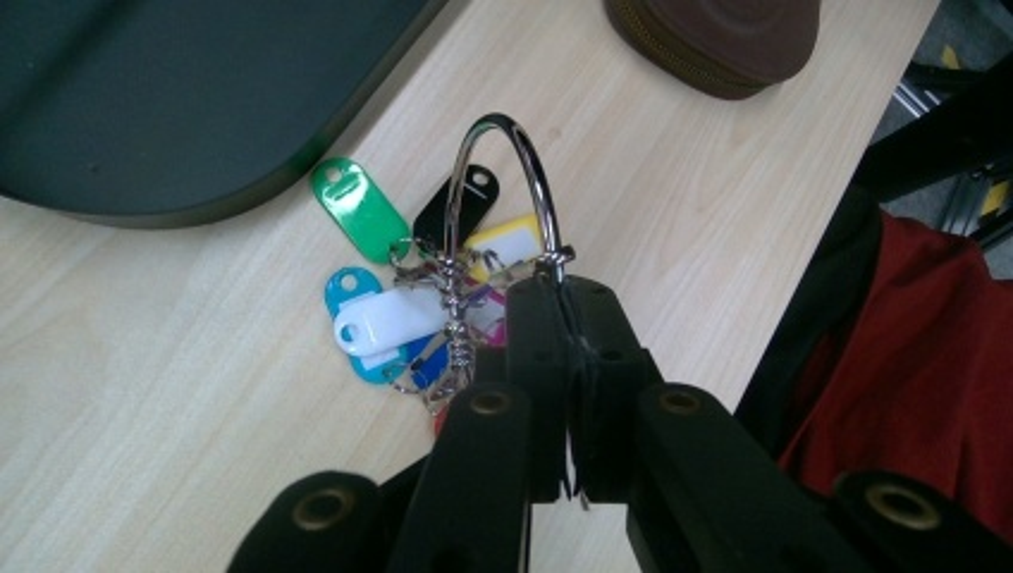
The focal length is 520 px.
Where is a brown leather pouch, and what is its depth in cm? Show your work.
Position in the image: (732, 44)
Endpoints: (636, 50), (813, 50)
Span in the image = 813 - 636 = 177 px
True span ~ 8.8 cm
Distance = focal length * true span / span in the image = 520 * 8.8 / 177 = 25.9 cm
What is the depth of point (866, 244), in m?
0.338
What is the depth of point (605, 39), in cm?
24.6
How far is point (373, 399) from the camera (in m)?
0.205
